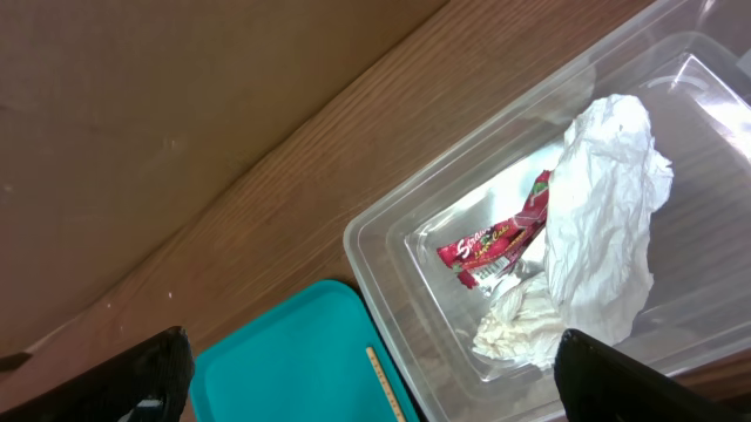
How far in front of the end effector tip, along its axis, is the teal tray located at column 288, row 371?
26 cm

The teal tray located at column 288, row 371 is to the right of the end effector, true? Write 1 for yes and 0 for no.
0

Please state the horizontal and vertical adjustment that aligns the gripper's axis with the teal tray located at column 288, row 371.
left by 10 cm, down by 30 cm

